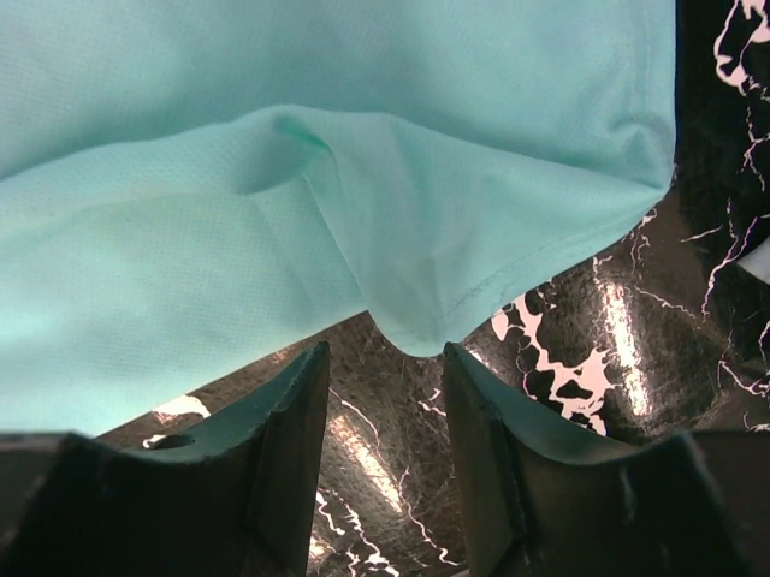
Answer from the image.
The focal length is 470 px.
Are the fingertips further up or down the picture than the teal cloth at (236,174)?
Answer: down
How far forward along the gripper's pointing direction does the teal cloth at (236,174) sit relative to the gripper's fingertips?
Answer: approximately 1.3 centimeters
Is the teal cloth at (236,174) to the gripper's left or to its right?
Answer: left
